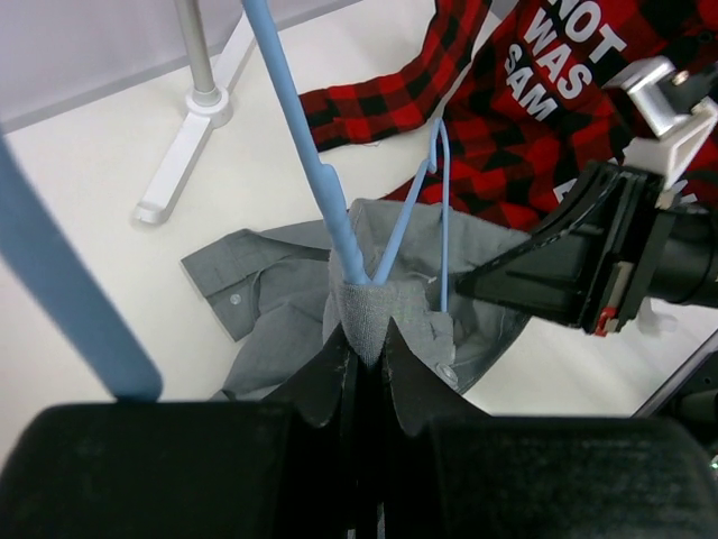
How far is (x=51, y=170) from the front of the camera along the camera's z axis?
1.716 ft

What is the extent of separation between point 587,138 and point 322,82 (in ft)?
1.206

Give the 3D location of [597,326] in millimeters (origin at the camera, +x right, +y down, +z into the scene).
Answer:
(143, 34, 267)

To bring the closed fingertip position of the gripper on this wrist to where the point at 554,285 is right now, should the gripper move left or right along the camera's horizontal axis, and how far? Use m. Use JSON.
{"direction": "right", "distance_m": 0.123}

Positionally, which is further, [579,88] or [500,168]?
[500,168]

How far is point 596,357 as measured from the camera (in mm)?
521

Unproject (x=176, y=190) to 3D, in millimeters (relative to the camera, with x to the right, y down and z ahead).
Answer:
(-224, -95, 519)

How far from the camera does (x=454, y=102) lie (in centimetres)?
63.4

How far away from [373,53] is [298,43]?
113mm

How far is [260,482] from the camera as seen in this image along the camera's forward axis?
0.031 meters

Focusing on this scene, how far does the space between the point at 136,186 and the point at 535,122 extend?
500 mm

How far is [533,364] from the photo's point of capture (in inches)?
19.93

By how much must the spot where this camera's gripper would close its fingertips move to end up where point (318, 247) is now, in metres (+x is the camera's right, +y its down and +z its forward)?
(-0.054, -0.045, 0.349)

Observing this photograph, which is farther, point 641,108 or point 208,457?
point 641,108

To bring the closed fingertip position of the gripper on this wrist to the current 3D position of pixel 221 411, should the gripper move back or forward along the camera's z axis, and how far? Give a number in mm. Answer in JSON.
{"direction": "back", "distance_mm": 115}

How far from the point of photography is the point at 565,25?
0.469 m

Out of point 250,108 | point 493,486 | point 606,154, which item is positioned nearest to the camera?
point 493,486

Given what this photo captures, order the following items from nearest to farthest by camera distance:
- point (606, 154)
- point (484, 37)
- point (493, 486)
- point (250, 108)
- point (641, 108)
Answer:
1. point (493, 486)
2. point (641, 108)
3. point (606, 154)
4. point (250, 108)
5. point (484, 37)

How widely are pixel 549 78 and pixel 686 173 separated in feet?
0.611

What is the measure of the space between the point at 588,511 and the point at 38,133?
690 mm

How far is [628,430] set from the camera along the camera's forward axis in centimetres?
3.2

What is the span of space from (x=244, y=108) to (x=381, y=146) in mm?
196

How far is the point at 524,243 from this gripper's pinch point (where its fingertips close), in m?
0.183

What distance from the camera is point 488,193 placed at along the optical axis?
57.1 centimetres

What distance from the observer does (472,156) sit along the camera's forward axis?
0.573 metres

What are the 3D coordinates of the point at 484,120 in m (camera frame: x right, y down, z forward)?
(0.165, -0.207, 0.604)

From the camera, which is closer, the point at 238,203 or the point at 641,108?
the point at 641,108
